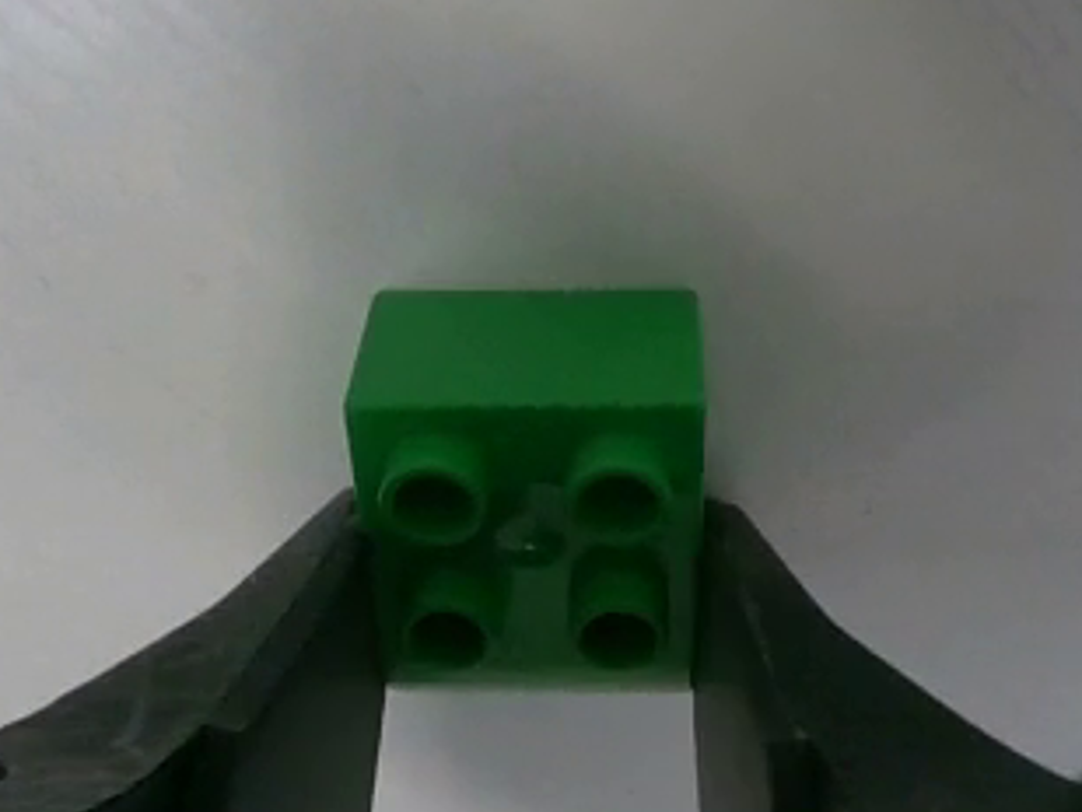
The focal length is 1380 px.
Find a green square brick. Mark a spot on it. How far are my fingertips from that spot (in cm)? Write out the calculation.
Where the fingertips would meet: at (540, 527), depth ≈ 14.9 cm
Green square brick: at (519, 421), depth ≈ 11.9 cm
Forward = object depth - fingertip depth = 11.9 - 14.9 = -3.0 cm
Right of the fingertips ≈ -0.1 cm
Down from the fingertips ≈ -1.3 cm
Total distance = √(forward² + right² + down²) = √((-3.0)² + (-0.1)² + (-1.3)²) = 3.3 cm
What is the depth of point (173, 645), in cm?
9.9
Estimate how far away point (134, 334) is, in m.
0.133
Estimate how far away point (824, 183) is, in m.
0.123
